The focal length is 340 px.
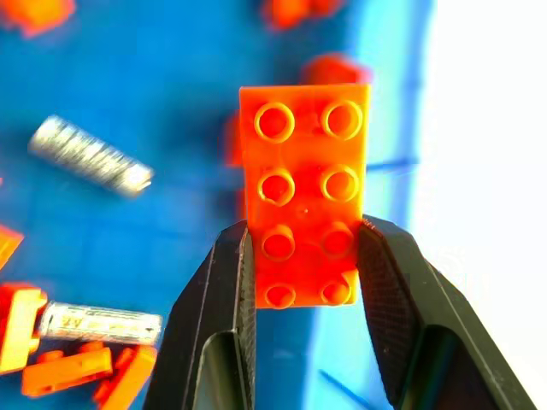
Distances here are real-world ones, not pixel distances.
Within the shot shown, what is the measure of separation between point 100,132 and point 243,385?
0.140 m

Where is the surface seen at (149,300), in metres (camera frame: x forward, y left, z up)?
(0.163, 0.058, -0.046)

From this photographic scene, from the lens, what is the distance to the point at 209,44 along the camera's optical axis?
0.594ft

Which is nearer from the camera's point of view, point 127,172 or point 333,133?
point 333,133

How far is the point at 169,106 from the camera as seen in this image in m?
0.172

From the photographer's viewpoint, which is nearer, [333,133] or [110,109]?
[333,133]

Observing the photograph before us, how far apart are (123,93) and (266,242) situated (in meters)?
0.120

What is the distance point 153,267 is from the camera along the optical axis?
164 mm

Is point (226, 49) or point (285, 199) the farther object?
point (226, 49)

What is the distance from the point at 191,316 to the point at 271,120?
5.0 centimetres

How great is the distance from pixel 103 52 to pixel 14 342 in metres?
0.132

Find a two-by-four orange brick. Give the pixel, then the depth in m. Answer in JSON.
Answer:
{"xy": [302, 172], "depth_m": 0.087}

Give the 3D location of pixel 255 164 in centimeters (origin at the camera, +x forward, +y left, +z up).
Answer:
(8.7, 0.3, 1.0)

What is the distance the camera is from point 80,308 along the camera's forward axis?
0.488 feet

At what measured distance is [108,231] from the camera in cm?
15.7

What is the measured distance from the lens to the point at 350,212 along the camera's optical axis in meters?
0.089

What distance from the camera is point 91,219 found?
6.07 inches

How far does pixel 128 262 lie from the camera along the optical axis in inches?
6.29
